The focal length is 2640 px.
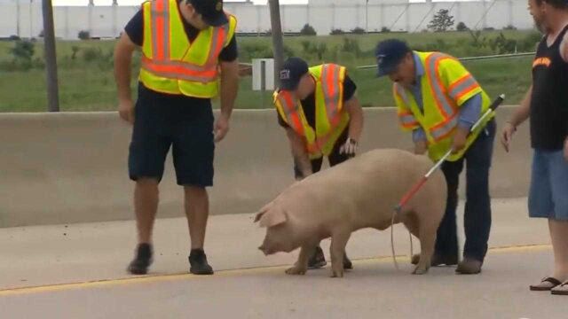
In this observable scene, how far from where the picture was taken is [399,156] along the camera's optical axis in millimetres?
17078

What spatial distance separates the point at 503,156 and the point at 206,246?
7.50m

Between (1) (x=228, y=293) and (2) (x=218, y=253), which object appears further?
(2) (x=218, y=253)

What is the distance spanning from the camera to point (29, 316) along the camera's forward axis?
14406 millimetres

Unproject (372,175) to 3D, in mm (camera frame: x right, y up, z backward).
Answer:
(559, -98, -16687)

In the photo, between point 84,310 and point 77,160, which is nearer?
point 84,310

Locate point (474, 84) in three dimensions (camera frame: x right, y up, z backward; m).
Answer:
(1.23, 0.48, -17.02)

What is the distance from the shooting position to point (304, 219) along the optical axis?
16437 millimetres

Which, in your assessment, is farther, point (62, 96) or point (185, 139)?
point (62, 96)

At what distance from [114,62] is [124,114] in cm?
36

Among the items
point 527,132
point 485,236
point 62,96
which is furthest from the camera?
point 62,96

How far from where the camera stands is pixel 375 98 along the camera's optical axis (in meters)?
59.7

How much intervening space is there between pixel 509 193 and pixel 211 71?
1076 cm

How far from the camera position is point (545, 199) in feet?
52.1

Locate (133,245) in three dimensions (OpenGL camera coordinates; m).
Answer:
(-1.17, -0.67, -20.53)

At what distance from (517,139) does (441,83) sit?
10788 mm

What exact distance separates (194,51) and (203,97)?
17.2 inches

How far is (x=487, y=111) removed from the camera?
17.1 meters

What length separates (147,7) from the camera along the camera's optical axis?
1662cm

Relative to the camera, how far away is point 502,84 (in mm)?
63469

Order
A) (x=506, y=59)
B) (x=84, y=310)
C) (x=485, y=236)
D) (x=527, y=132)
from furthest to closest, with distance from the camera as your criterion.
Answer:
1. (x=506, y=59)
2. (x=527, y=132)
3. (x=485, y=236)
4. (x=84, y=310)

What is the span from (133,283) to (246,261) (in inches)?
93.1

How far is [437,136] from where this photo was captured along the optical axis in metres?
17.5
